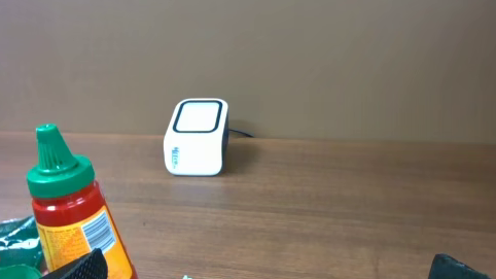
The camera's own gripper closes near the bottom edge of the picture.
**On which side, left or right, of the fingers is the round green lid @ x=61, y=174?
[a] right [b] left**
[b]

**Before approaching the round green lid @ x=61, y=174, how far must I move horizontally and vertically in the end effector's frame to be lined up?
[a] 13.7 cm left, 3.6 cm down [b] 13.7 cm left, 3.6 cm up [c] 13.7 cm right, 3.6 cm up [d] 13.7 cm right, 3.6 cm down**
[a]

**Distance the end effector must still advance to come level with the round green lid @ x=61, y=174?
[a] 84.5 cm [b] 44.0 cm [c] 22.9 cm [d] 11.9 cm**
[d]

